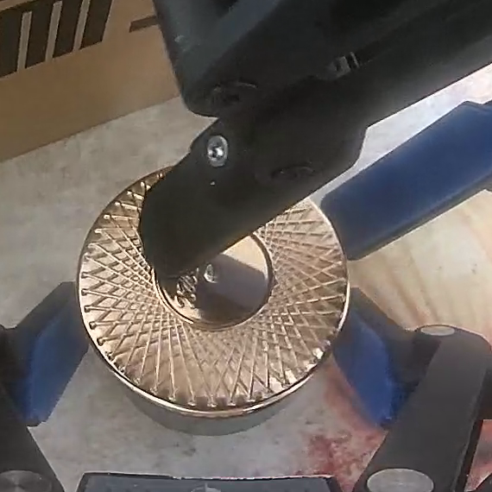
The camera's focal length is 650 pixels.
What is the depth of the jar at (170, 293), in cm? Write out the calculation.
Real size ≈ 5.2 cm
Edges: (77, 275), (339, 328)
Apparent size = √((339 - 77)² + (328 - 275)²) = 267 px
Distance from the camera = focal length · real size / apparent size = 650 · 5.2 / 267 = 12.7 cm
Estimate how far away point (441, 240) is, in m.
0.180
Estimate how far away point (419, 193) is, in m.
0.134
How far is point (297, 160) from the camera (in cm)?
8.5
